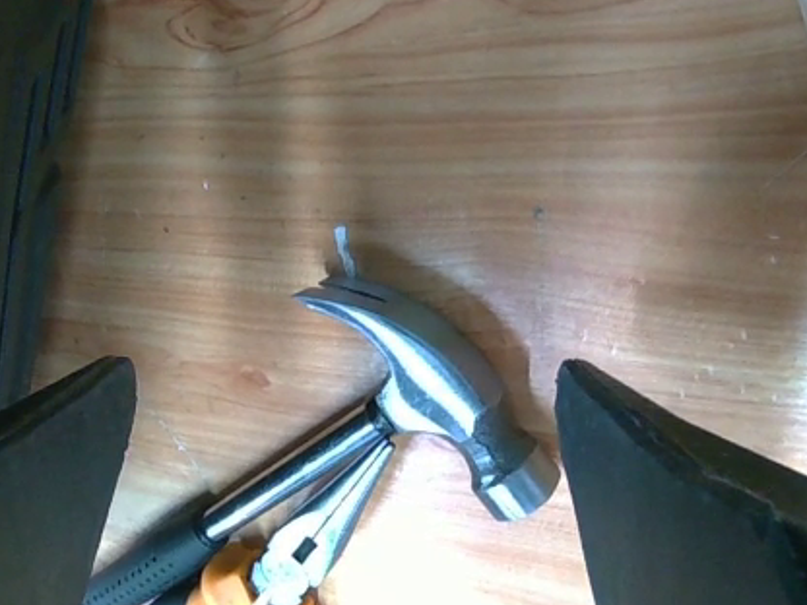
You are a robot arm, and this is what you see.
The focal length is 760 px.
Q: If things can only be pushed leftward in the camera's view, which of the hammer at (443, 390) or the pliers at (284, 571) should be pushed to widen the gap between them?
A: the pliers
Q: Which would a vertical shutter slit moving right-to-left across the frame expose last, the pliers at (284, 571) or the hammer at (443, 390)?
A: the pliers
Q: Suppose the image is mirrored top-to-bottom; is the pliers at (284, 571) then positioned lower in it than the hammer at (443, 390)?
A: no
